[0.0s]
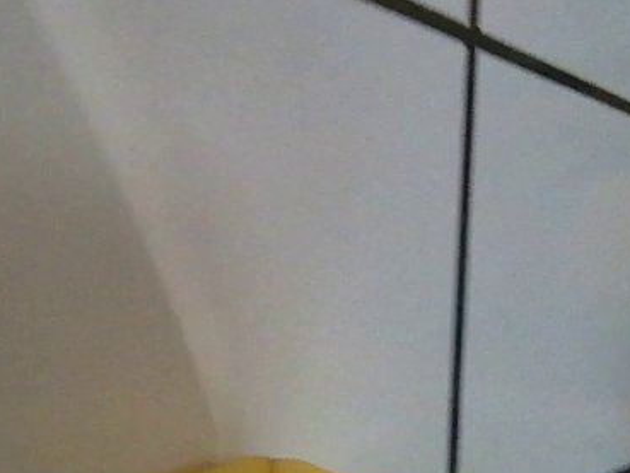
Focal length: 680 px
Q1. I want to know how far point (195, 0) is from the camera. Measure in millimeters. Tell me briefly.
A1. 88 mm or so.

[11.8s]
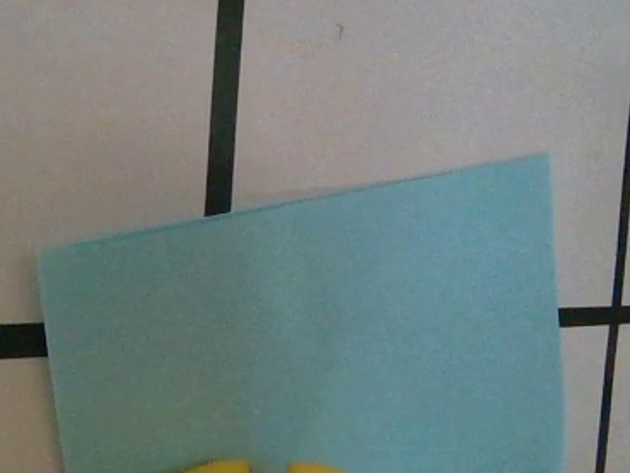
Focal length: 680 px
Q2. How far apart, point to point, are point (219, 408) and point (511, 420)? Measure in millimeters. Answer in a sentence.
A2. I get 65 mm.

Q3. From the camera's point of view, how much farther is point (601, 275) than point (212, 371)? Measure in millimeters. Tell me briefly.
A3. 57 mm, approximately.

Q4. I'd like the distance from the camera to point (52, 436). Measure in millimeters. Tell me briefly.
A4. Roughly 77 mm from the viewpoint.

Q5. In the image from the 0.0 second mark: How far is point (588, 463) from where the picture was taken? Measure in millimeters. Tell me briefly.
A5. Looks like 176 mm.

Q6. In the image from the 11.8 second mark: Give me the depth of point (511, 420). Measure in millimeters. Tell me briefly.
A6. Depth: 131 mm.

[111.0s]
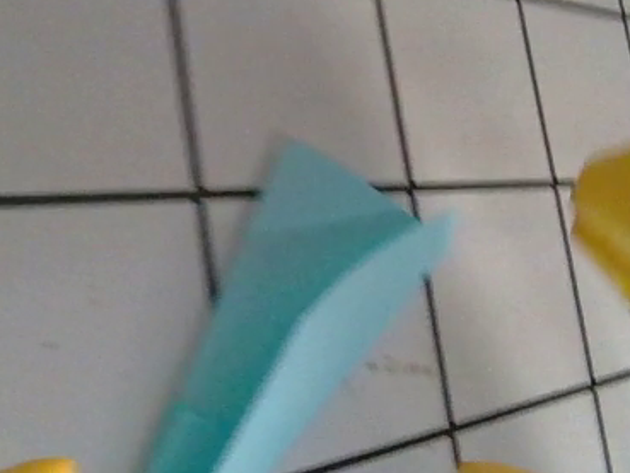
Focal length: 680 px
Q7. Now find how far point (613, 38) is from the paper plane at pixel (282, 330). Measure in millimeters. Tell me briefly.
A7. Roughly 292 mm.

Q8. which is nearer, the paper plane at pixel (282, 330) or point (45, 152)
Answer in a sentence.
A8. The nearer one is point (45, 152).

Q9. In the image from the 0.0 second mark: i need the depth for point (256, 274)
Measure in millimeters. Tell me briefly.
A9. Close to 96 mm.

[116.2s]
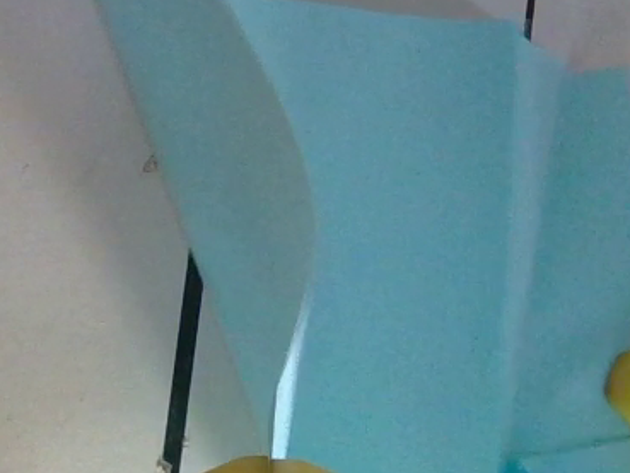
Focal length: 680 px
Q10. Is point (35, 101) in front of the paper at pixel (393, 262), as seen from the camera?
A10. Yep.

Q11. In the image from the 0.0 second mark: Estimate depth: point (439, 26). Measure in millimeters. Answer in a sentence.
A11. The camera is 127 mm from point (439, 26).

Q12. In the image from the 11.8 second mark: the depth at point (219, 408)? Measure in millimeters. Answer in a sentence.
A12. The camera is 91 mm from point (219, 408).

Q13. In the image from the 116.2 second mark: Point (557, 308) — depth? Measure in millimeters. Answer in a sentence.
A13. The camera is 186 mm from point (557, 308).

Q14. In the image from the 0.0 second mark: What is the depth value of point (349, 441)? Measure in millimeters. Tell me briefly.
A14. Somewhere near 111 mm.

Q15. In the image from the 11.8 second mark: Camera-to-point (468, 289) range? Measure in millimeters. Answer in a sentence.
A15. I'd estimate 121 mm.

